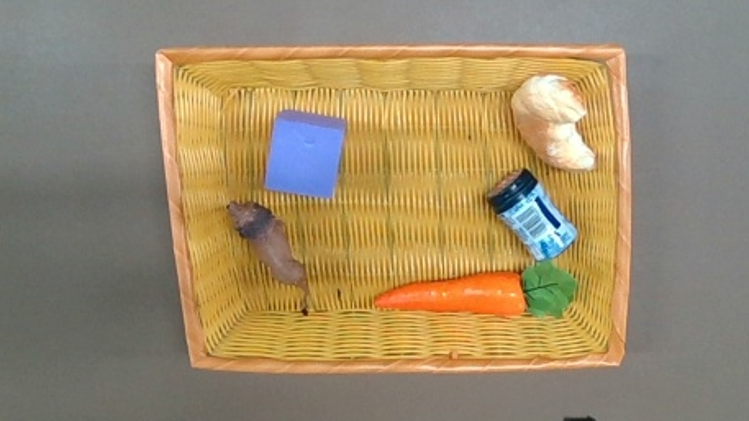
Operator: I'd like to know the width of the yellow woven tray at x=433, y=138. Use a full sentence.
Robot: The span of the yellow woven tray at x=433, y=138 from edge to edge is 39.3 centimetres.
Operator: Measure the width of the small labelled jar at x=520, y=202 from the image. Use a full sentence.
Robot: The small labelled jar at x=520, y=202 is approximately 4.2 centimetres in width.
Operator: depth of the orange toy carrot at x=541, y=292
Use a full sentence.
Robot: The estimated depth of the orange toy carrot at x=541, y=292 from the camera is 58.0 centimetres.
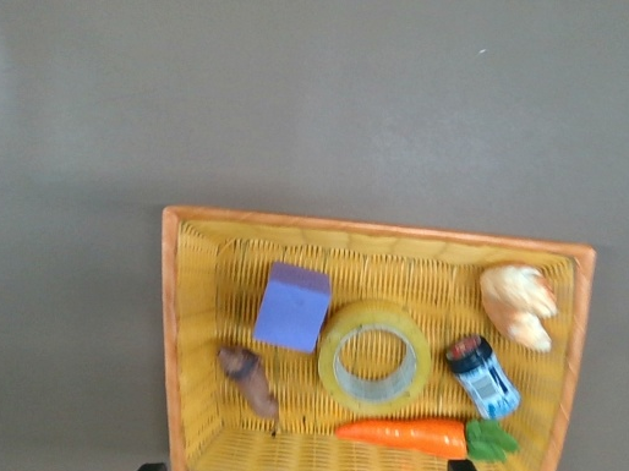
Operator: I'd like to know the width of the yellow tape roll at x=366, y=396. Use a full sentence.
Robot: The span of the yellow tape roll at x=366, y=396 from edge to edge is 10.9 centimetres.
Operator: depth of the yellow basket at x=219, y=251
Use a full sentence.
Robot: The estimated depth of the yellow basket at x=219, y=251 from the camera is 47.7 centimetres.
